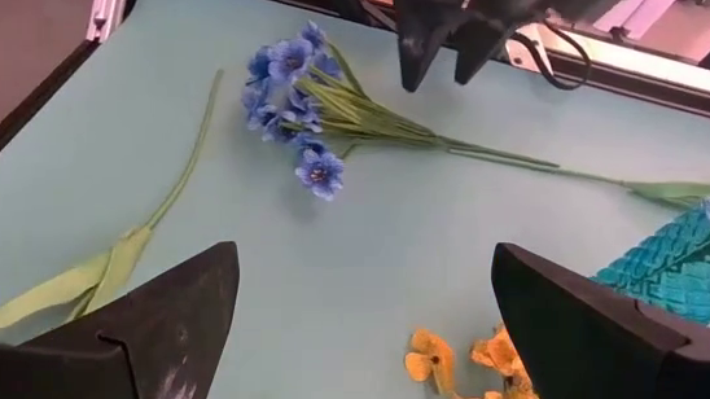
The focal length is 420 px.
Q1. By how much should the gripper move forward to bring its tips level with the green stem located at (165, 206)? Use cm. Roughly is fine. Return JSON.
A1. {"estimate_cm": 16}

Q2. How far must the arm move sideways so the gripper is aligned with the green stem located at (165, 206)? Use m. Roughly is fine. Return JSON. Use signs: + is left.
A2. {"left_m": 0.12}

